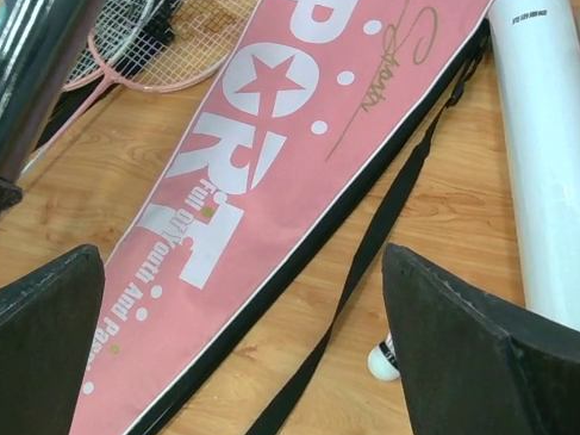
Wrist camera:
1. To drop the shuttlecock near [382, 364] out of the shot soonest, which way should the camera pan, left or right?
left
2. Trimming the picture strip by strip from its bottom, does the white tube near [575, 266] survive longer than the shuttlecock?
yes
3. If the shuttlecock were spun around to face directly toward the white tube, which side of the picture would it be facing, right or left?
right
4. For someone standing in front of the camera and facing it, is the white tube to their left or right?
left
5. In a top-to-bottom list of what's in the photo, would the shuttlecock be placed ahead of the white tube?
no
